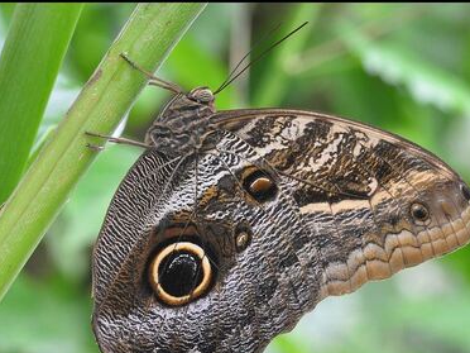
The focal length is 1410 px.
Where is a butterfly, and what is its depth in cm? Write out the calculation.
Position in the image: (255, 235)
Edge pixels: (96, 304), (433, 156)
Size in the image = √((433 - 96)² + (304 - 156)²) = 368 px
Real size ≈ 8.2 cm
Distance from the camera = focal length · real size / size in the image = 1410 · 8.2 / 368 = 31.4 cm
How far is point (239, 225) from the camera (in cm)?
31.6
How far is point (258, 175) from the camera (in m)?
0.315
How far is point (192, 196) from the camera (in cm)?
31.6
